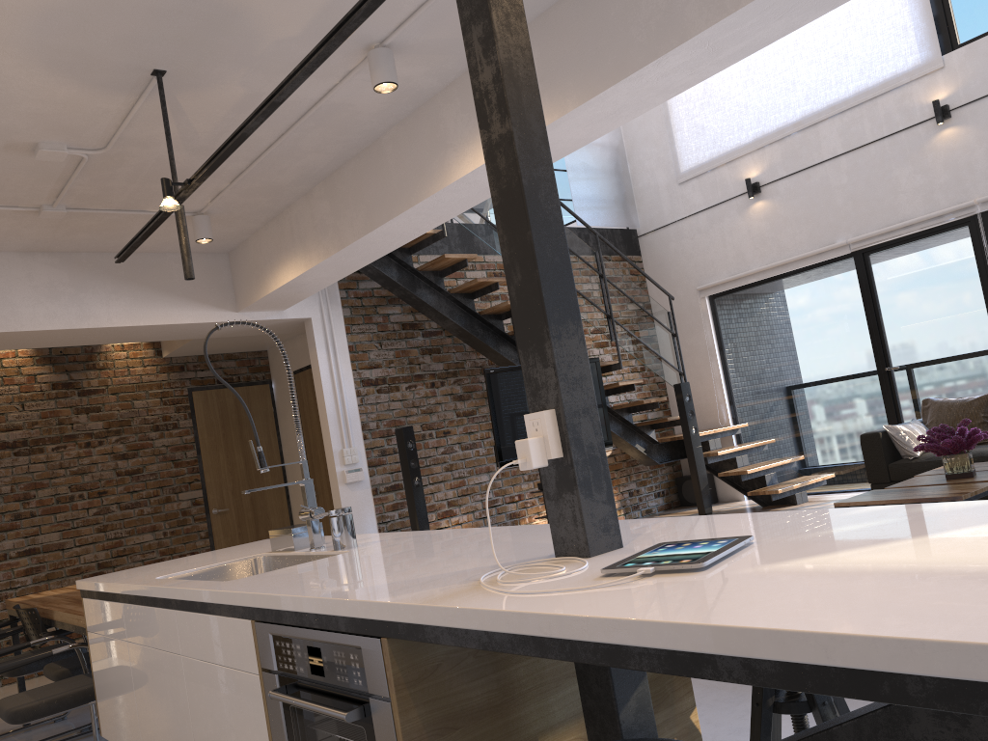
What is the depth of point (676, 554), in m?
1.450
